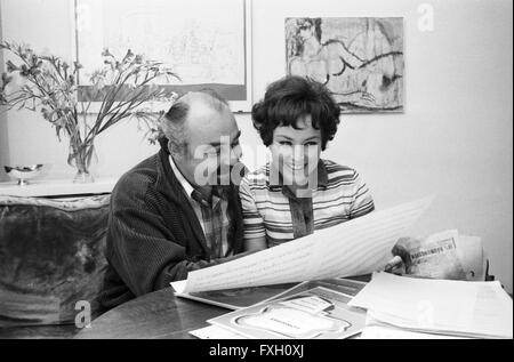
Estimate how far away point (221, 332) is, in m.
0.53
